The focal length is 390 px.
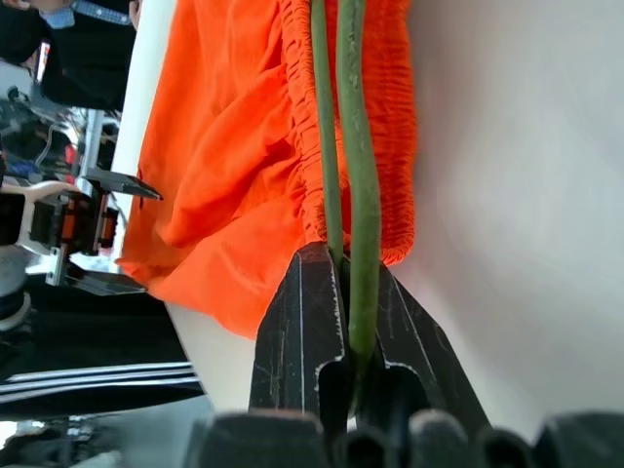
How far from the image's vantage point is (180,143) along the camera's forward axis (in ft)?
1.091

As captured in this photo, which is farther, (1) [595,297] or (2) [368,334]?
(1) [595,297]

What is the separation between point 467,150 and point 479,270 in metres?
0.036

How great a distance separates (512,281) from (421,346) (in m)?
0.056

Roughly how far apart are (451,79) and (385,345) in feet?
0.310

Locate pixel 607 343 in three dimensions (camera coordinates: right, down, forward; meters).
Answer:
(0.068, 0.025, 0.086)

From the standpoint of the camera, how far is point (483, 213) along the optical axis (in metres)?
0.111

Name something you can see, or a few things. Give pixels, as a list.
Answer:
- thin olive wire hanger (357, 145)

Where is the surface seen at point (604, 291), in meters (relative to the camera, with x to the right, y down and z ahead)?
(0.069, 0.014, 0.087)

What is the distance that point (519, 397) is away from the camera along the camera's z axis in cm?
9.9

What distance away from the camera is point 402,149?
0.404ft

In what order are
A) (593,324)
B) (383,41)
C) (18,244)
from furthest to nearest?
(18,244) > (383,41) > (593,324)

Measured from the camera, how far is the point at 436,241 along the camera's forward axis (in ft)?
0.395

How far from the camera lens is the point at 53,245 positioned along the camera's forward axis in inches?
11.36

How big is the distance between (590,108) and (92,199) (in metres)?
0.326

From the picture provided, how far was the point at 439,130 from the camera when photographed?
0.399ft

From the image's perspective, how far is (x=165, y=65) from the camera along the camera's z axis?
321 mm

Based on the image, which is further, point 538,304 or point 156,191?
point 156,191
